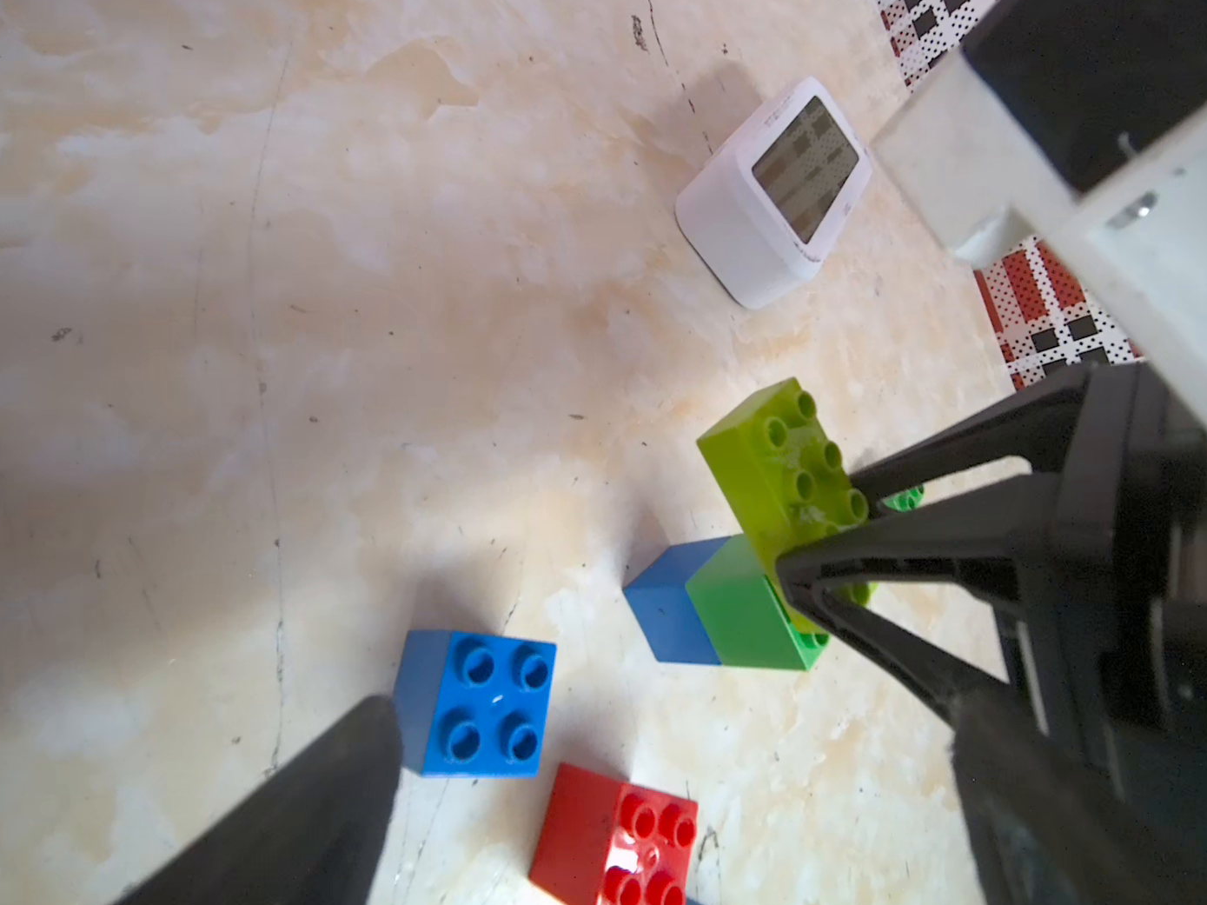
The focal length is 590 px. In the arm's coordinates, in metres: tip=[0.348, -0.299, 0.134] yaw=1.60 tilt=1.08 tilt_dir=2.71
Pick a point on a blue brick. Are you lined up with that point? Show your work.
Blue brick: at (473, 682)
Where the gripper would land, going straight down: (476, 713)
Offset right in the image ≈ -0.003 m
Offset up in the image ≈ 0.006 m
Image right, in the arm's axes = (cos(yaw), sin(yaw)) = (cos(1.60), sin(1.60)) = (-0.029, 1.000)
Image up, in the arm's axes = (-sin(yaw), cos(yaw)) = (-1.000, -0.029)
Move = offset right × image right + offset up × image up = -0.003 × (-0.029, 1.000) + 0.006 × (-1.000, -0.029) = (-0.006, -0.003) m
New position = tip + move = (0.348, -0.299) + (-0.006, -0.003) = (0.342, -0.302) m
Length of the move = √((-0.006)² + (-0.003)²) = 0.007 m
Lined up (within 0.02 m)? 0.007 < 0.02, so yes
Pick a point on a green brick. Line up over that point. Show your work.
Green brick: at (739, 609)
Where the gripper would land, going straight down: (476, 713)
Offset right in the image ≈ 0.076 m
Offset up in the image ≈ 0.027 m
Image right, in the arm's axes = (cos(yaw), sin(yaw)) = (cos(1.60), sin(1.60)) = (-0.029, 1.000)
Image up, in the arm's axes = (-sin(yaw), cos(yaw)) = (-1.000, -0.029)
Move = offset right × image right + offset up × image up = 0.076 × (-0.029, 1.000) + 0.027 × (-1.000, -0.029) = (-0.029, 0.075) m
New position = tip + move = (0.348, -0.299) + (-0.029, 0.075) = (0.319, -0.224) m
Length of the move = √((-0.029)² + 0.075²) = 0.080 m
Already lined up (within 0.02 m)? 0.080 ≥ 0.02, so no
